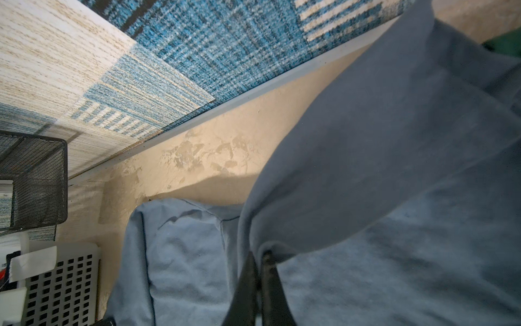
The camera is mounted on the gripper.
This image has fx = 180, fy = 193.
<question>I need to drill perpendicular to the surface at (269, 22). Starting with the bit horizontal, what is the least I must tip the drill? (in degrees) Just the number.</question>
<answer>3</answer>
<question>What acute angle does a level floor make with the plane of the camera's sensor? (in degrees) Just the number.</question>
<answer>30</answer>
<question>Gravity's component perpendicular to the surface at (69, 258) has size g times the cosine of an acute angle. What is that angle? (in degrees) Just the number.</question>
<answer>69</answer>
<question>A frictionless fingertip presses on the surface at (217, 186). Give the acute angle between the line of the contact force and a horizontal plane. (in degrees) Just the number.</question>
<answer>90</answer>
